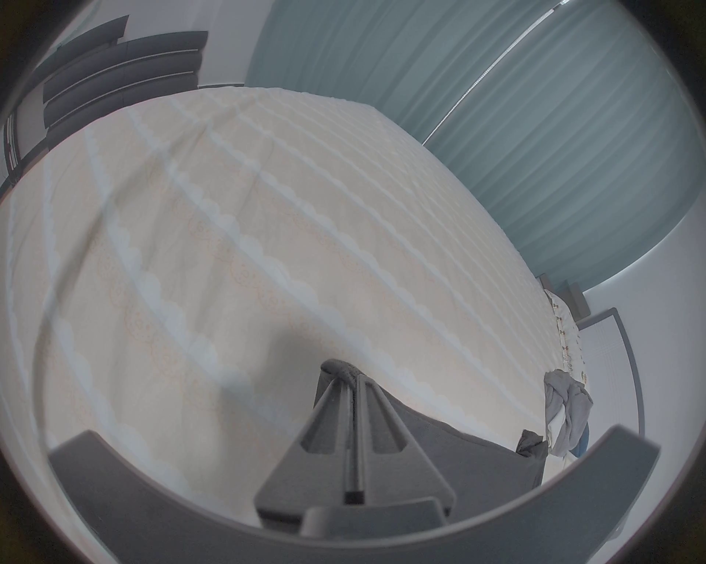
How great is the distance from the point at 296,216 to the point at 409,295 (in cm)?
14.5

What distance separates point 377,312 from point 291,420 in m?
0.11

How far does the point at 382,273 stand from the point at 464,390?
0.553 feet

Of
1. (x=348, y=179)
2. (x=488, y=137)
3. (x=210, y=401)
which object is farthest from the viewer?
(x=488, y=137)

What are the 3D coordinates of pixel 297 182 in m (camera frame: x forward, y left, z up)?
(0.201, 0.062, 0.115)

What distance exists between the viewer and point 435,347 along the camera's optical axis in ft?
0.62

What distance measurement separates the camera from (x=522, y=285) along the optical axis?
0.55 metres

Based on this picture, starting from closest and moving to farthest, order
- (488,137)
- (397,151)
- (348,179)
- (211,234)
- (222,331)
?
(222,331), (211,234), (348,179), (397,151), (488,137)

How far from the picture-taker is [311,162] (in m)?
0.23

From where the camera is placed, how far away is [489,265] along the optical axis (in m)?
0.40

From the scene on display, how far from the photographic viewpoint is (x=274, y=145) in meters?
0.21

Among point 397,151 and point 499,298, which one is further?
point 397,151

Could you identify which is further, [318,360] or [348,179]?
[348,179]

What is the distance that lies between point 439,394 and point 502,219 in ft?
4.63

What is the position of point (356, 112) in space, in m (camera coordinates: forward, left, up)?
(0.514, -0.015, 0.575)

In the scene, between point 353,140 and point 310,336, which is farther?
point 353,140

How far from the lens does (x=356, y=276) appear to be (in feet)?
0.59

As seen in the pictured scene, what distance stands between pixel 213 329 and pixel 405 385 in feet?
0.51

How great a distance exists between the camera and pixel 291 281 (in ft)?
0.48

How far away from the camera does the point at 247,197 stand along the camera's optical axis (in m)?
0.16

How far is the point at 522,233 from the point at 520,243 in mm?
88

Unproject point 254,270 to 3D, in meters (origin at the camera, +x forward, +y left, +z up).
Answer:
(0.134, 0.073, 0.008)

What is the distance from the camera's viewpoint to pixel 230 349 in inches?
4.08
